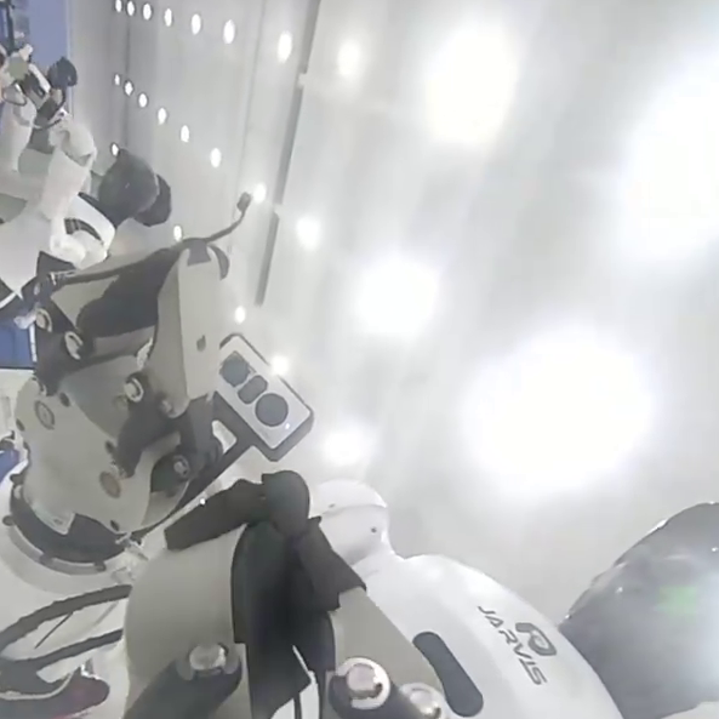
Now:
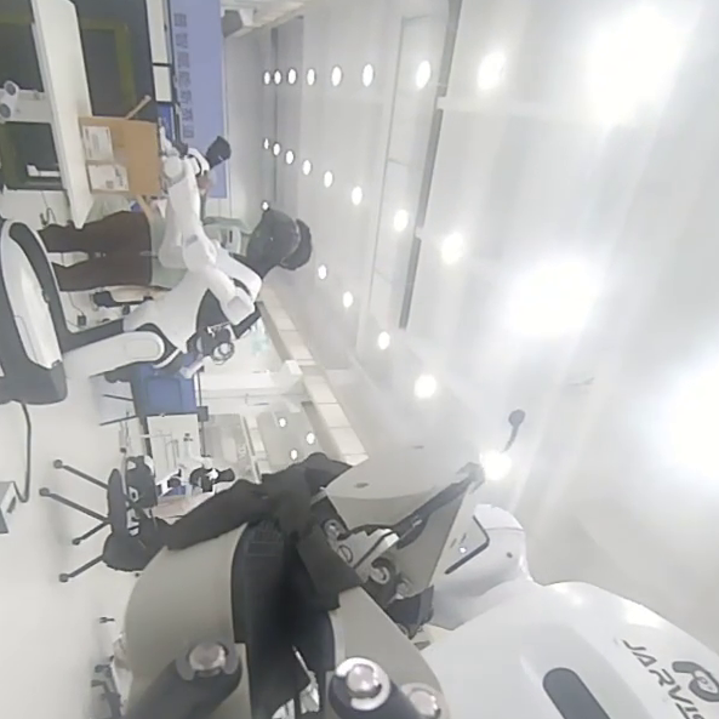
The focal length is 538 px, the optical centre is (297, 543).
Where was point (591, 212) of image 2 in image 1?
[433, 219]
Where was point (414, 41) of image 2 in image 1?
[276, 9]
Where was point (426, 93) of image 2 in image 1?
[287, 67]
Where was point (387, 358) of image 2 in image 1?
[243, 333]
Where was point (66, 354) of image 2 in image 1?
out of view
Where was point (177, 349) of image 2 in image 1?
[12, 293]
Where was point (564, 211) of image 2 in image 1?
[411, 213]
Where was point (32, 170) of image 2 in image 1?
out of view
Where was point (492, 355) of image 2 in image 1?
[344, 342]
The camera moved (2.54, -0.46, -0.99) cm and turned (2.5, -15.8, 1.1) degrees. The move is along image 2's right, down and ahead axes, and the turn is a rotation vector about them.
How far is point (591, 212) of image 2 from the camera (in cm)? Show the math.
Same point in image 1: (433, 219)
Lens distortion: small
Corrected for the turn = (433, 219) rotated by (-2.5, 15.8, -1.1) degrees = (594, 211)
Disparity in x = 594 − 591 = 3 px, too small to triangulate
Depth ≈ 382.0 cm
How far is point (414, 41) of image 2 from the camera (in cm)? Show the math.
Same point in image 1: (276, 9)
Lens distortion: small
Corrected for the turn = (276, 9) rotated by (-2.5, 15.8, -1.1) degrees = (414, 41)
Disparity in x = 414 − 414 = 0 px, too small to triangulate
Depth ≈ 484.9 cm
